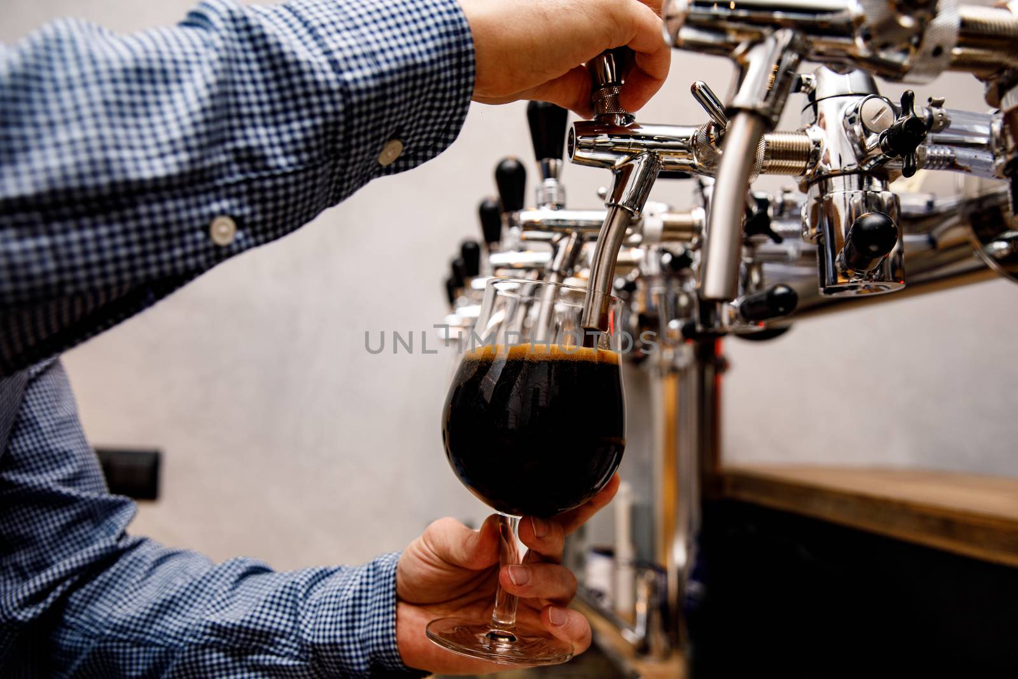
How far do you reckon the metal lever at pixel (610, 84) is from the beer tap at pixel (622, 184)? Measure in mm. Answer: 63 millimetres
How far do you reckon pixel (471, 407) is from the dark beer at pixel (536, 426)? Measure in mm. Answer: 37 millimetres
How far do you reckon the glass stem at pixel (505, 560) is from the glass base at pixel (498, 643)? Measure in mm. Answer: 48 millimetres
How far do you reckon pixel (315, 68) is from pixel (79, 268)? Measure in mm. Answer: 136 millimetres
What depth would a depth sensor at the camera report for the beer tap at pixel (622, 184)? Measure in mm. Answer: 458 millimetres
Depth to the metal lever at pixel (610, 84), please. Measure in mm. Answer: 487 millimetres
